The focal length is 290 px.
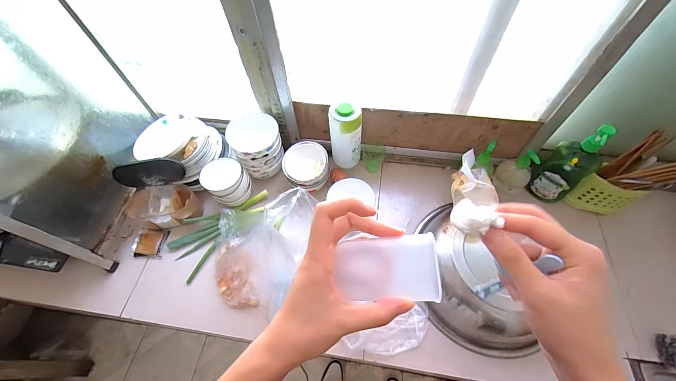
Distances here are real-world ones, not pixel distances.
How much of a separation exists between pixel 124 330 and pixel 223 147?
3.433 feet

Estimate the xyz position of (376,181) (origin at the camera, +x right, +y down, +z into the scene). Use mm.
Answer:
(115, -26, 869)

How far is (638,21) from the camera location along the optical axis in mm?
477

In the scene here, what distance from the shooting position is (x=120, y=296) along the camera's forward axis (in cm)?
72.8

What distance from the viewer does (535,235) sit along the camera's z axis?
0.239 m

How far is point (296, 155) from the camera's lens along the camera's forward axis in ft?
2.536

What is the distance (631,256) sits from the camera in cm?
72.4

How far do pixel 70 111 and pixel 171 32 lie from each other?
1.060 feet

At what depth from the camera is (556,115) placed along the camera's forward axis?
65.9cm

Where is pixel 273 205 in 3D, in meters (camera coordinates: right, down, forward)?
(-0.109, 0.026, 0.492)

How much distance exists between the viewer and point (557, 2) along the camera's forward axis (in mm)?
598

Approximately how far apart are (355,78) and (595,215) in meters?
0.746

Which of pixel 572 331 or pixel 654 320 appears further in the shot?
pixel 654 320

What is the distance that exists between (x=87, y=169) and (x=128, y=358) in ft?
3.369

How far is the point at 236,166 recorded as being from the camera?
786mm

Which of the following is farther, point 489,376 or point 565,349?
point 489,376

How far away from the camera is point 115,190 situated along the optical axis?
0.758 m

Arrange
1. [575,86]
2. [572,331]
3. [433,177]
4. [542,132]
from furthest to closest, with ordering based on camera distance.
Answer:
[433,177], [542,132], [575,86], [572,331]

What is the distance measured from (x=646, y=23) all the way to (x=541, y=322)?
569 mm

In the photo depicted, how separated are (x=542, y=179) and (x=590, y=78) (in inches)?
11.30

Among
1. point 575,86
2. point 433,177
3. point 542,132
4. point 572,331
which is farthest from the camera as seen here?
point 433,177

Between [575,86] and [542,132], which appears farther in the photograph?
[542,132]

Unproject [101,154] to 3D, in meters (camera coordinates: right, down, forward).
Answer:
(-0.556, -0.086, 0.688)
